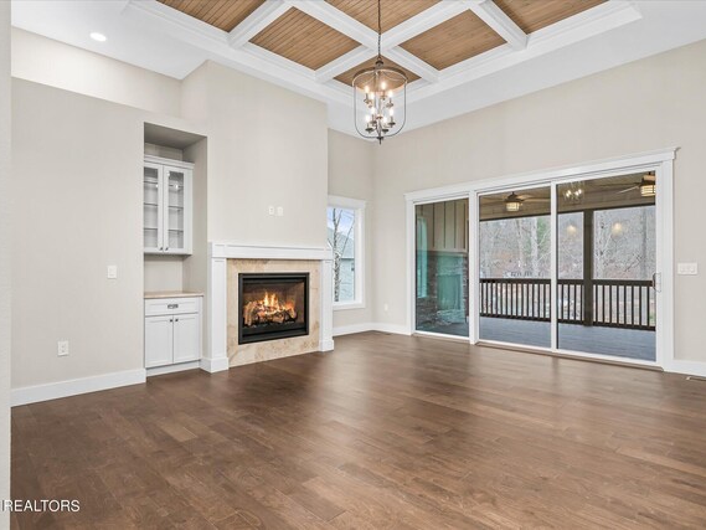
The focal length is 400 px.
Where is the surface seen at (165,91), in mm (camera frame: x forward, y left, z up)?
(5263, 2415, 2244)

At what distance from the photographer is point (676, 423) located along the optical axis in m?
2.95

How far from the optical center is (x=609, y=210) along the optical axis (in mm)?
4980

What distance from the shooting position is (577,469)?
7.54 ft

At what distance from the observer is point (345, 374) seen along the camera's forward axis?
4.46m

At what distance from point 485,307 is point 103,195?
5.22 meters

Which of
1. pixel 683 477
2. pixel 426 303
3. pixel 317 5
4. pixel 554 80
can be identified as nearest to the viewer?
pixel 683 477

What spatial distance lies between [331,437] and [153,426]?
137 cm

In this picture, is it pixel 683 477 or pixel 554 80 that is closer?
pixel 683 477

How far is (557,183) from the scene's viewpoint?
17.6 feet

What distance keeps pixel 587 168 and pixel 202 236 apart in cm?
485

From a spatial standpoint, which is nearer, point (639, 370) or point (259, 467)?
point (259, 467)

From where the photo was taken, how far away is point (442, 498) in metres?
2.03

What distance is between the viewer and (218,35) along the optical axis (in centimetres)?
459

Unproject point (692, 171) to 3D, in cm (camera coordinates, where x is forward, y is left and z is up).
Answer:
(428, -371, 101)

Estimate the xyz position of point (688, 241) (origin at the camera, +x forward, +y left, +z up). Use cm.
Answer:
(431, -368, 26)

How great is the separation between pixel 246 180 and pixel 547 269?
421 centimetres

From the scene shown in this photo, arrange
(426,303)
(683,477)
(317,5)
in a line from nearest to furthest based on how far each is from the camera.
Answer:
(683,477), (317,5), (426,303)

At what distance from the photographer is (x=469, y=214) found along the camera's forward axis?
627 cm

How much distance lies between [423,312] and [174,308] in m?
4.03

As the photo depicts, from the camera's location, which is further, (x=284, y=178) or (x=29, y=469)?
(x=284, y=178)

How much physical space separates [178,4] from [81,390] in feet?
12.8

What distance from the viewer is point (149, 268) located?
5.00 m
